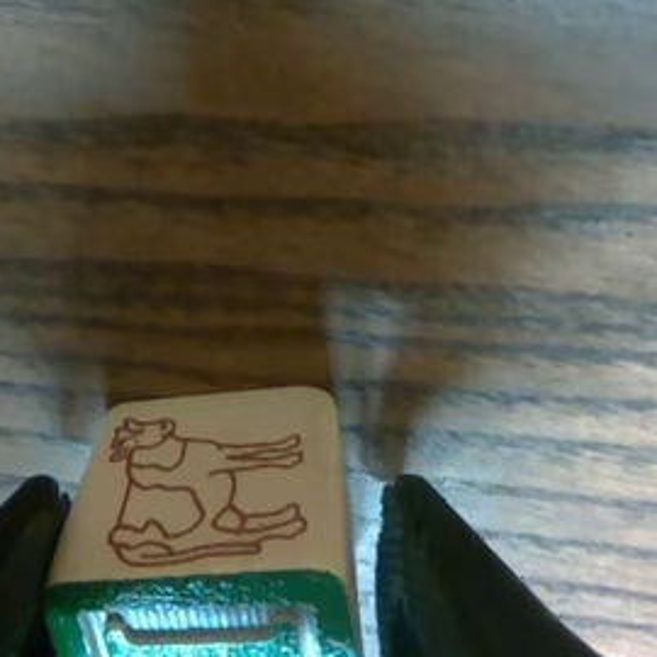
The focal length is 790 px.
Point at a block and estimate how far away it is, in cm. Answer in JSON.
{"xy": [200, 580], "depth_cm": 7.2}
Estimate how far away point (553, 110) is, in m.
0.083
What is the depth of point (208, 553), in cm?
7.4
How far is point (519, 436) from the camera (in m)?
0.098
